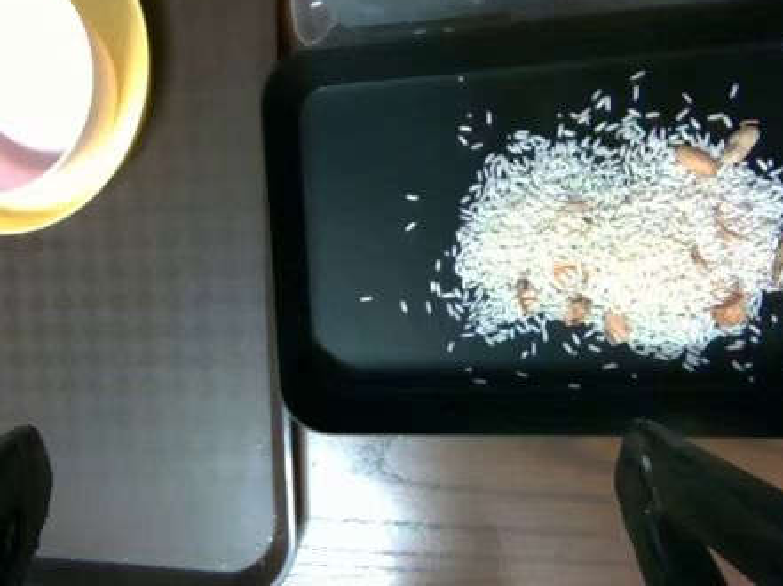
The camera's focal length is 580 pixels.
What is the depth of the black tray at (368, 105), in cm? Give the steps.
True size ≈ 19.7 cm
Edges: (579, 20), (579, 432)
Size in pixels = 432 - 20 = 412 px
Distance from the camera = focal length × true size / size in pixels = 580 × 19.7 / 412 = 27.7 cm
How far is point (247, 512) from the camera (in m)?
0.34
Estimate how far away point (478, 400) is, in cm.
30.2
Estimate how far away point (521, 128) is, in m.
0.29
